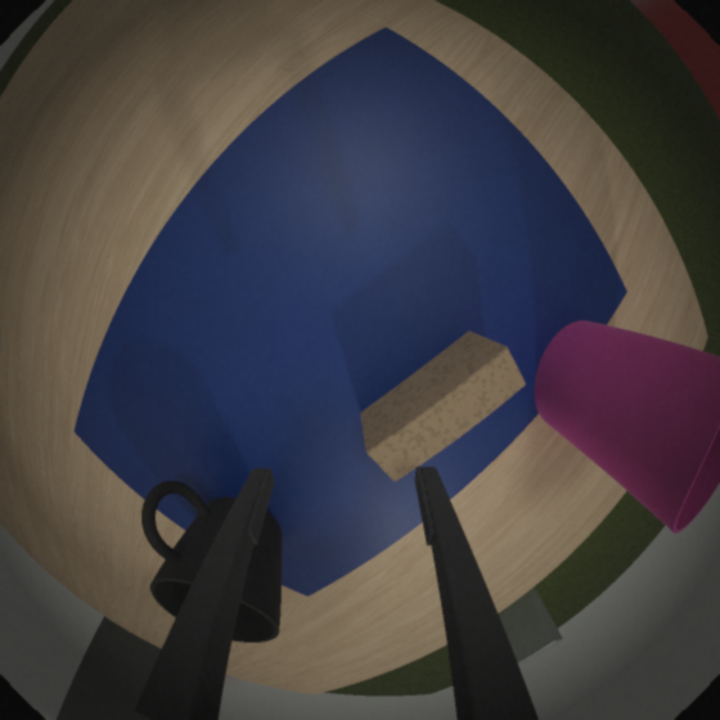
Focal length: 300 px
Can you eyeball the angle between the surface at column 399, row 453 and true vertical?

90 degrees

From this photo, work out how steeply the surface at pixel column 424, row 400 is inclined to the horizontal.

90 degrees

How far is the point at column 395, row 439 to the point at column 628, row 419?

13.1 centimeters

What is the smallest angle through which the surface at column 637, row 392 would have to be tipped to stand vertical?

0 degrees

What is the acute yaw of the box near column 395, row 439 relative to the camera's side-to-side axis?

38 degrees

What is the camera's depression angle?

75 degrees

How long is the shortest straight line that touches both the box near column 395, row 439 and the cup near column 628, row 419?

4.8 centimeters

